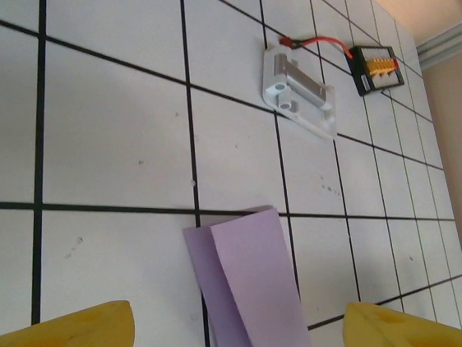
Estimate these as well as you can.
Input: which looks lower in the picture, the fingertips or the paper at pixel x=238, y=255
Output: the fingertips
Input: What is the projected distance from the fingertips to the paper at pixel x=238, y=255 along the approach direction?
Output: 5.3 in
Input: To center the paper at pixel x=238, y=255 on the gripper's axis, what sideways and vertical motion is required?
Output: 0.1 in to the right, 3.0 in down
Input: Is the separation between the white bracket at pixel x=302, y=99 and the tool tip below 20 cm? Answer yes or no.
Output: no
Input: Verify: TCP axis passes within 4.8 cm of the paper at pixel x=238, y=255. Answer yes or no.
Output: no
